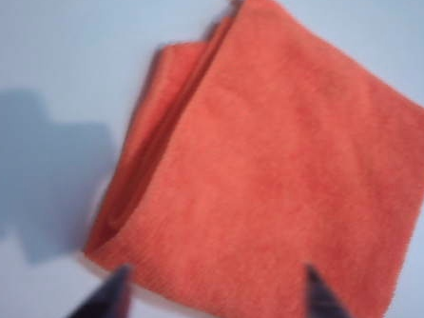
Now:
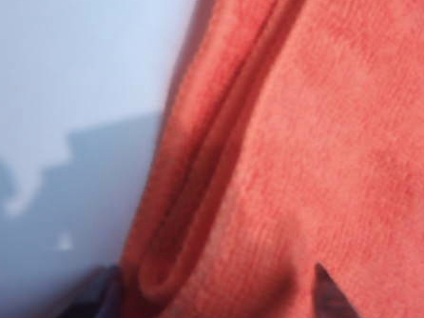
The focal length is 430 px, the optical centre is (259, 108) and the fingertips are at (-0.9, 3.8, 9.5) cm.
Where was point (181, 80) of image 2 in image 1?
[137, 113]
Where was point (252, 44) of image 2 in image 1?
[177, 94]
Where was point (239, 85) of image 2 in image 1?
[169, 115]
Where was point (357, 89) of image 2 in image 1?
[242, 121]
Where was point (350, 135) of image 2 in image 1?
[237, 147]
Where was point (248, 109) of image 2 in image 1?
[173, 127]
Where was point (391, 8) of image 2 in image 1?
[262, 75]
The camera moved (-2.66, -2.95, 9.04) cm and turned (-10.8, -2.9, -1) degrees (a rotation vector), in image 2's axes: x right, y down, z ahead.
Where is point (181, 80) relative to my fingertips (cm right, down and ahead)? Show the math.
Same point in image 1: (137, 113)
Lens distortion: small
Corrected for the turn = (137, 113) rotated by (10.8, 2.9, 1) degrees = (159, 30)
Disparity in y = 30 - 80 = -50 px
Pixels from centre = 30 - 108 = -78 px
Depth = (focal length * move down - pixels from centre * move ahead) / disparity = (430 * (-2.95) - (-78) * 9.04) / (-50) = (-1268.5 - (-705.12)) / (-50) = -563.38 / (-50) = 11.3 cm
Right of the camera = (x - centre x) * depth / focal length = (181 - 259) * 11.3 / 430 = -2.0 cm
Down from the camera = (y - centre y) * depth / focal length = (80 - 108) * 11.3 / 430 = -0.7 cm
From the fingertips = (right, down, depth) - fingertips = (-2.0, -0.7, 11.3) - (-0.9, 3.8, 9.5) = (-1.1, -4.5, 1.8) cm
Would closing now pinch that exact spot? no
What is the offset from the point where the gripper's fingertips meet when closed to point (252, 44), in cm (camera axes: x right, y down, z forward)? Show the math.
Same point in image 1: (177, 94)
Lens distortion: small
Corrected for the turn = (177, 94) rotated by (10.8, 2.9, 1) degrees = (199, 11)
Disparity in x = 199 - 252 = -53 px
Pixels from centre = 199 - 259 = -60 px
Depth = (focal length * move right - pixels from centre * move ahead) / disparity = (430 * (-2.66) - (-60) * 9.04) / (-53) = (-1143.8 - (-542.4)) / (-53) = -601.4 / (-53) = 11.3 cm
Right of the camera = (x - centre x) * depth / focal length = (252 - 259) * 11.3 / 430 = -0.2 cm
Down from the camera = (y - centre y) * depth / focal length = (44 - 108) * 11.3 / 430 = -1.7 cm
From the fingertips = (right, down, depth) - fingertips = (-0.2, -1.7, 11.3) - (-0.9, 3.8, 9.5) = (0.7, -5.5, 1.8) cm
Would closing now pinch that exact spot? no
